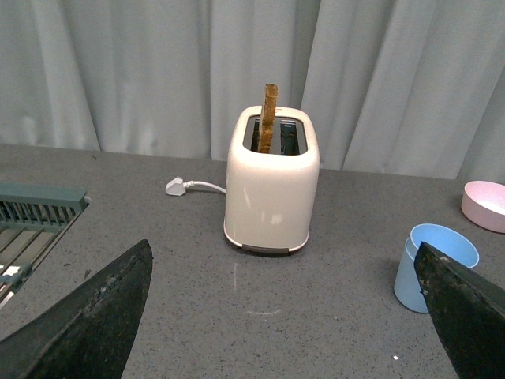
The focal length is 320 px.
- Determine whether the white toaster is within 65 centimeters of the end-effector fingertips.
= yes
